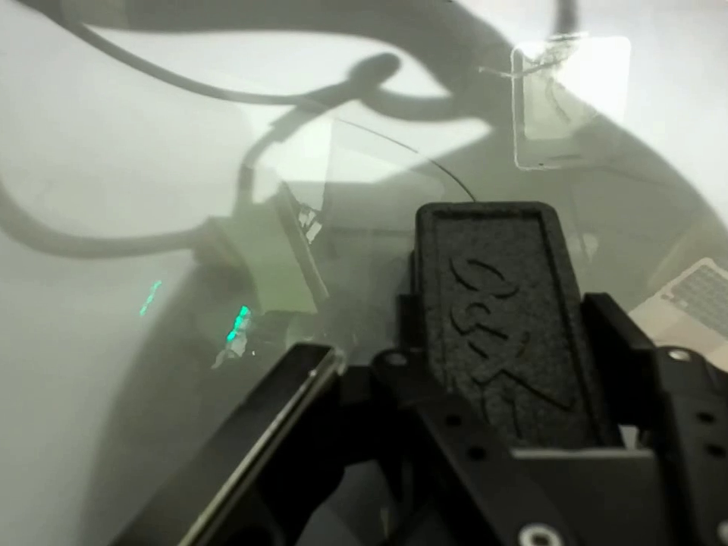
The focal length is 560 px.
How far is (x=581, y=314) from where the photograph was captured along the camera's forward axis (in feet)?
0.52

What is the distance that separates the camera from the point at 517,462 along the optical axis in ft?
0.27

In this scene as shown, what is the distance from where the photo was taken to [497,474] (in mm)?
79

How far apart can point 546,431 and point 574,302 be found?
42mm

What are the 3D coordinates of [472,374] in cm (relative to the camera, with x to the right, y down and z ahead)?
(2.8, 2.6, 14.1)

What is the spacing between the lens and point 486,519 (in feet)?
0.23

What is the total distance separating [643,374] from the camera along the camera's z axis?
0.12 metres

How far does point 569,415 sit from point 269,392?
2.89 inches

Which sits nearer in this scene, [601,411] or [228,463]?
[228,463]

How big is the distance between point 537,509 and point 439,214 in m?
0.12

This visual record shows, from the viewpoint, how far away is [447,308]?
0.16 metres

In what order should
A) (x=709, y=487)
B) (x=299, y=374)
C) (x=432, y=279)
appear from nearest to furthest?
1. (x=709, y=487)
2. (x=299, y=374)
3. (x=432, y=279)

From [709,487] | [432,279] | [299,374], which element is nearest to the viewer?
[709,487]

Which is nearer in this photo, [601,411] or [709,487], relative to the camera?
[709,487]

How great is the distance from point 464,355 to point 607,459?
5.6 centimetres

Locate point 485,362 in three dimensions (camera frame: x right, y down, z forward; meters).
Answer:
(0.032, 0.023, 0.144)

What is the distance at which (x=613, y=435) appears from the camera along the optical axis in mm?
128

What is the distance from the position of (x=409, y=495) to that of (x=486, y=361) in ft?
0.16

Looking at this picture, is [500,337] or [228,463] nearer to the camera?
[228,463]

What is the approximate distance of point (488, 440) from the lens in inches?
3.48

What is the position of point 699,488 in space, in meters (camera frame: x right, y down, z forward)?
(0.046, 0.030, 0.073)

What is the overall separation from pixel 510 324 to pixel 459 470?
0.253 ft

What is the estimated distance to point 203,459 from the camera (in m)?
0.09
